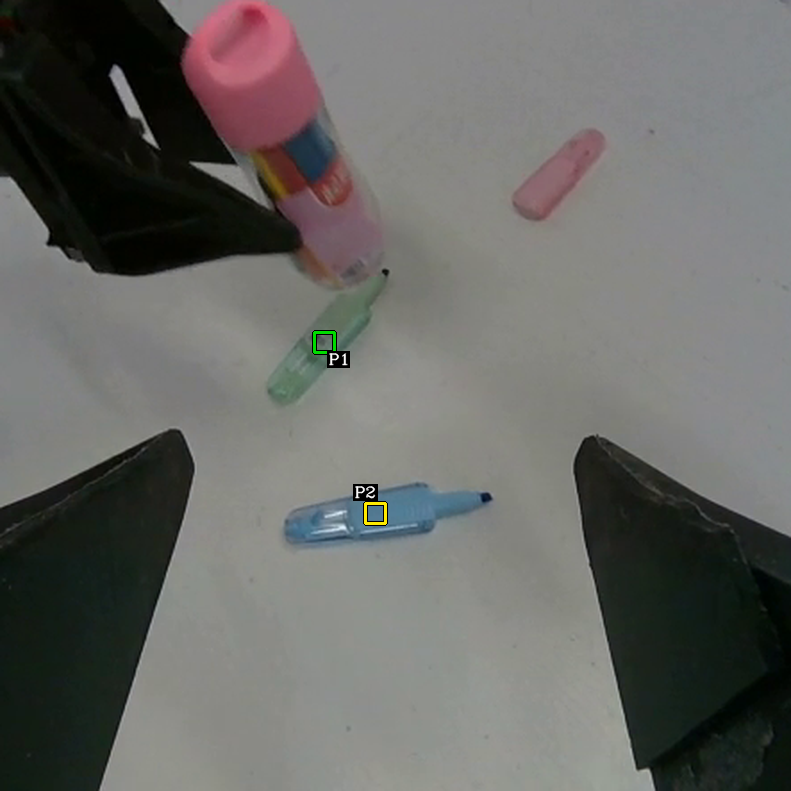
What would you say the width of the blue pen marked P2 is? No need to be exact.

3 centimetres

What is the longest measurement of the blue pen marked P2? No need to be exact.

12 centimetres

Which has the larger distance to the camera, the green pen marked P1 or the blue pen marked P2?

the green pen

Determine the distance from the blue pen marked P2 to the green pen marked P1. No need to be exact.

12 centimetres

